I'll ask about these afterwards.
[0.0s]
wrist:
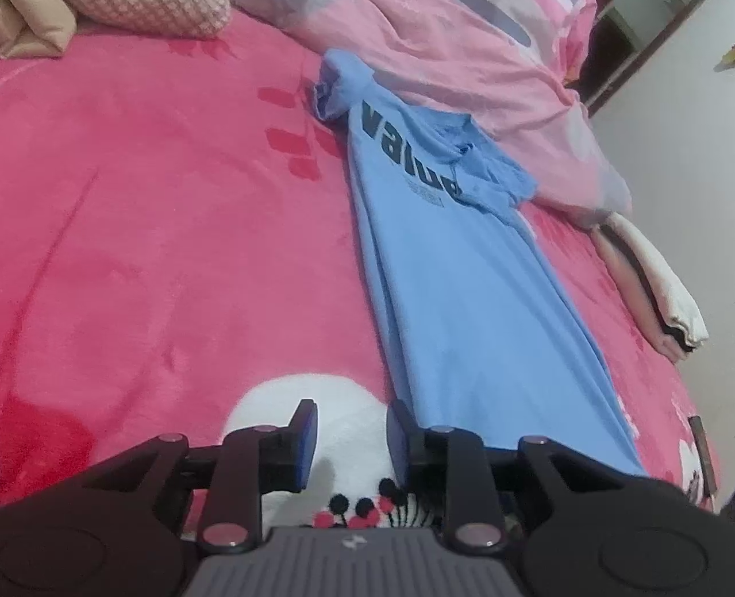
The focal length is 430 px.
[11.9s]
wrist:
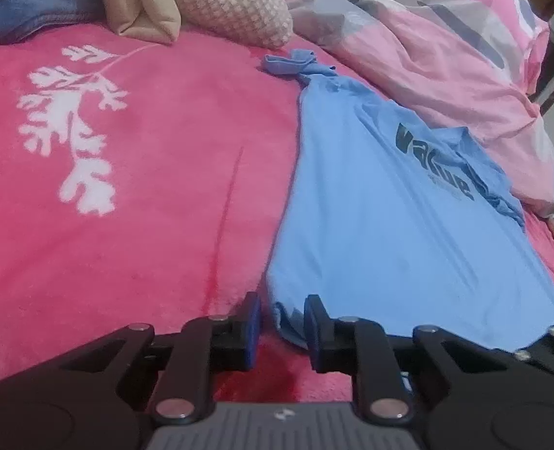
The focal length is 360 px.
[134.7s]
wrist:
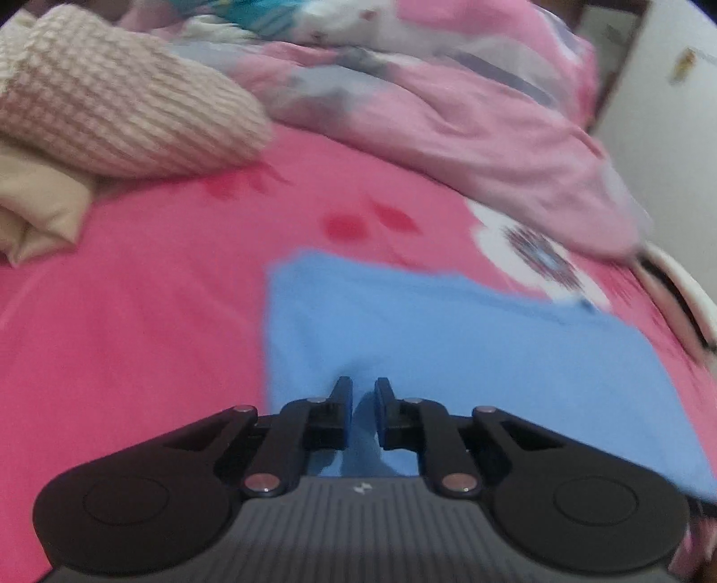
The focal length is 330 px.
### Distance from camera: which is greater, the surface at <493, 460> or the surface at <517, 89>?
the surface at <517, 89>

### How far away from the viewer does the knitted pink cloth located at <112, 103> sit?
16.3 cm

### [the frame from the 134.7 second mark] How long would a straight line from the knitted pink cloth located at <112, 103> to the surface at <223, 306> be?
18.7 cm

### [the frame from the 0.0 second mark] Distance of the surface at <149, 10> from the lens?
32.0 cm

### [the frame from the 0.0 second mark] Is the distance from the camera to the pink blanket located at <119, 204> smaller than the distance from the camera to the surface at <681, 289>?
yes

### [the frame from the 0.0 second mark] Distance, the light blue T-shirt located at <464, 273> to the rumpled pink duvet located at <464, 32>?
49.9 cm

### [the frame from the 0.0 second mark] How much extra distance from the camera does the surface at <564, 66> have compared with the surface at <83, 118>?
57.5 cm

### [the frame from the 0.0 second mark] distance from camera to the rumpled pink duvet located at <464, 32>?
61.8 cm

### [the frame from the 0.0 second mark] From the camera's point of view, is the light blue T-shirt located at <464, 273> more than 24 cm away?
yes

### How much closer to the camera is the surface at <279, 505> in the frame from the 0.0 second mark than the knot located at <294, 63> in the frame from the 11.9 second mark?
23.9 cm

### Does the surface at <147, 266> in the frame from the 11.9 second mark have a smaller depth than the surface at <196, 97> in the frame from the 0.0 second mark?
yes

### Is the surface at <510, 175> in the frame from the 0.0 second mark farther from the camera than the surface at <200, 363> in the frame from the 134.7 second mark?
yes

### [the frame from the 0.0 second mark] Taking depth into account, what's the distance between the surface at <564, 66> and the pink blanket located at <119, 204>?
96.1 cm

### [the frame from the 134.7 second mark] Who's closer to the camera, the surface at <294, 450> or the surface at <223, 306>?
the surface at <294, 450>

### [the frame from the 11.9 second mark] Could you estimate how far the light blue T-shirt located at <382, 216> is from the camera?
29.7 cm

